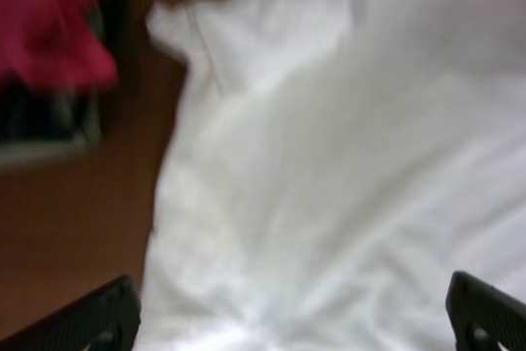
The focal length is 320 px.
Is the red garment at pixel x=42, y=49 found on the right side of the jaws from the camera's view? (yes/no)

no

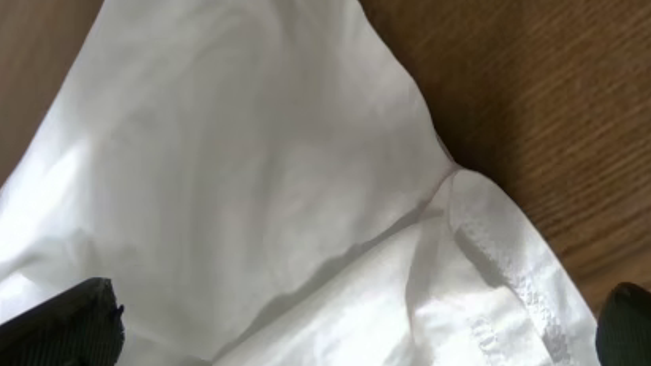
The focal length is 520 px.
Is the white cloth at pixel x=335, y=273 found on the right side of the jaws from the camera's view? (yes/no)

no

